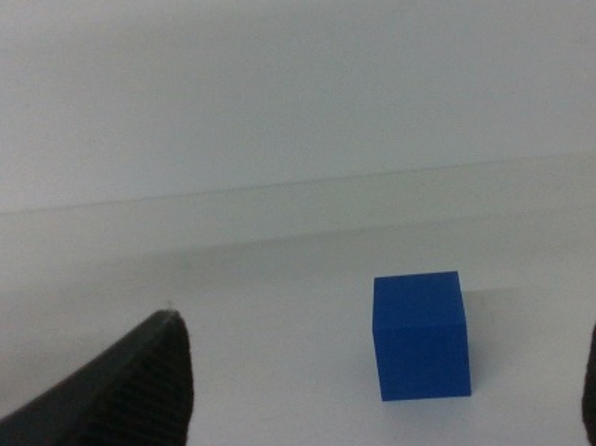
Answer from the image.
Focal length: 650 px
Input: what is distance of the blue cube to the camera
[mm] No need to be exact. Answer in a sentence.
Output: The distance from the camera to the blue cube comes out to 341 mm.
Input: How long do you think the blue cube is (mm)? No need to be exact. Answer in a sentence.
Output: The true length of the blue cube, not its pixel size, is 67 mm.
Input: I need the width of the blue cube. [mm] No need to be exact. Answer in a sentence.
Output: To fit around the blue cube, the fingers should spread 48 mm.
